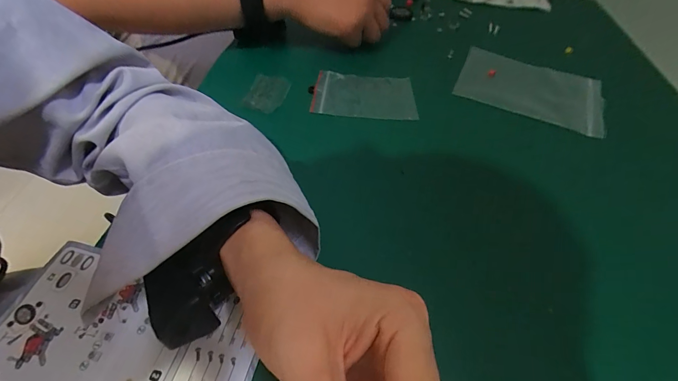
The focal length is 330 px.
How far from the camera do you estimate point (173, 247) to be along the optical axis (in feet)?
0.57

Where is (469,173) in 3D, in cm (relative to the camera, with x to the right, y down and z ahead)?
(13.5, -1.8, 34.0)

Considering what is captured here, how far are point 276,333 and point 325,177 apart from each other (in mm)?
261

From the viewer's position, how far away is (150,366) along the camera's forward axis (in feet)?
0.66

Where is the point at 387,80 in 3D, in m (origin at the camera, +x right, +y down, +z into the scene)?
(0.058, -0.131, 0.394)

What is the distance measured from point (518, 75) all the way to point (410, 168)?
0.686ft

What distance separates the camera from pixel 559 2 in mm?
612

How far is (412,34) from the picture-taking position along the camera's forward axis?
1.697 ft

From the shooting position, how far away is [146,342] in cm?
20.9

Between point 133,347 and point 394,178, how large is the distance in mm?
267

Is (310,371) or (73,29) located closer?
(310,371)

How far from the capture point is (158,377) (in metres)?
0.20

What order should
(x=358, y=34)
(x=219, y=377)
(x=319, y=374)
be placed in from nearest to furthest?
(x=319, y=374) < (x=219, y=377) < (x=358, y=34)

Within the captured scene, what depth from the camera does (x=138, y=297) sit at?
8.87 inches

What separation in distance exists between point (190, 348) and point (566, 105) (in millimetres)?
461

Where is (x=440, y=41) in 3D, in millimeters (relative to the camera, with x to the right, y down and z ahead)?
(166, -243, 539)

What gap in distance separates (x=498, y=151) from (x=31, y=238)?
68.9 cm

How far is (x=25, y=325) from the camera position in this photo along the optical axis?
210 millimetres

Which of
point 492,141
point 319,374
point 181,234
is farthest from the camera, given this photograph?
point 492,141

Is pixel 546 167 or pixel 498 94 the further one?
pixel 498 94

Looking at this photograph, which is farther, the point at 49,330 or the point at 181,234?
the point at 49,330

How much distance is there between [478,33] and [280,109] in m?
0.43

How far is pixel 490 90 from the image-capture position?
0.40 m
